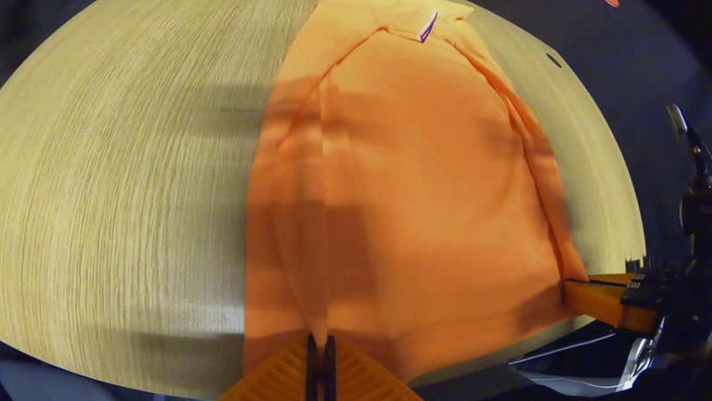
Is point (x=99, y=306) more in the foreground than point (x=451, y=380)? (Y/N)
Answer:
Y
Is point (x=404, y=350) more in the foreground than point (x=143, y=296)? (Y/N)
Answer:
N
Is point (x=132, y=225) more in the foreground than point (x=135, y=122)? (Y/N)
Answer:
Y
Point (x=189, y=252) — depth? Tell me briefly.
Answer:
140 mm or so.
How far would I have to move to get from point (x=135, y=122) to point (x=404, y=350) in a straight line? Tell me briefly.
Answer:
~255 mm
